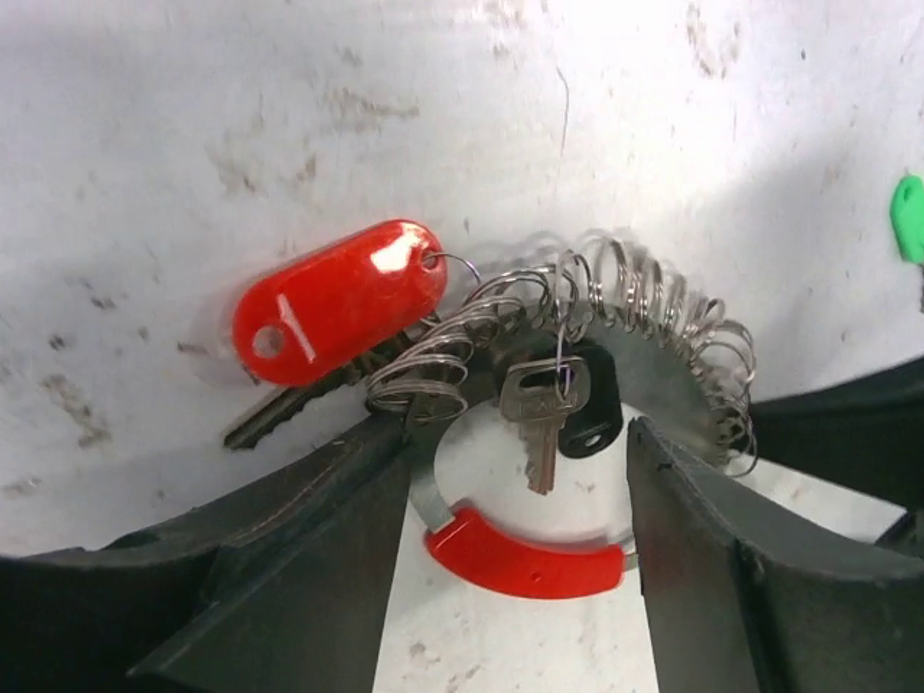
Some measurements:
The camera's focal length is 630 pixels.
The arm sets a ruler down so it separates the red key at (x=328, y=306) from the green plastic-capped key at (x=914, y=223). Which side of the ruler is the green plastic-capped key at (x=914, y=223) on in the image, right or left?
right
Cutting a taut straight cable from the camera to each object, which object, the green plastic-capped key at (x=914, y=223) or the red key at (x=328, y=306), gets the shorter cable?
the red key
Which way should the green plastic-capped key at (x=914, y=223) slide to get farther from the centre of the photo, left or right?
right
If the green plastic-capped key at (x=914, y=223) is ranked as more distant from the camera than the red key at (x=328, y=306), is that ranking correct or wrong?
correct
